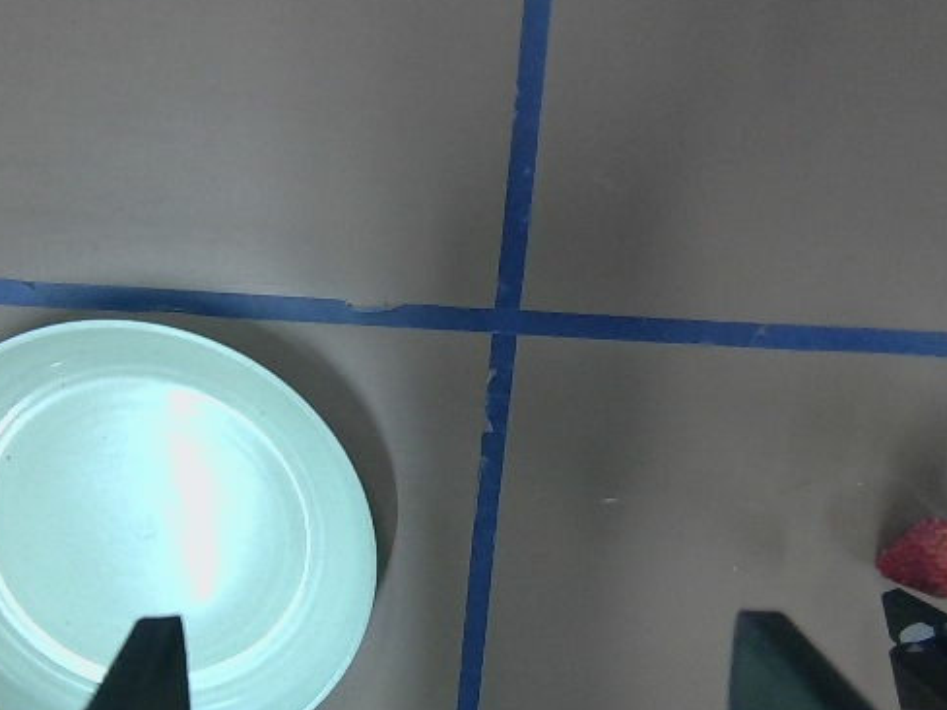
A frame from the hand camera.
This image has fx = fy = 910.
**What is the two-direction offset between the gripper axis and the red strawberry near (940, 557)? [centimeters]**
20.1cm to the right; 5.7cm down

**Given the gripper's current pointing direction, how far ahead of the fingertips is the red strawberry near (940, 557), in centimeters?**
19.5cm

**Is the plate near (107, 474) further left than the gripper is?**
Yes

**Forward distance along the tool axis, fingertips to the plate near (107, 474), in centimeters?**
21.0cm

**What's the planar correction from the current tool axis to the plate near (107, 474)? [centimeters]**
13.3cm to the left; 2.8cm down

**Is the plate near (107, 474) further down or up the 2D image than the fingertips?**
Up

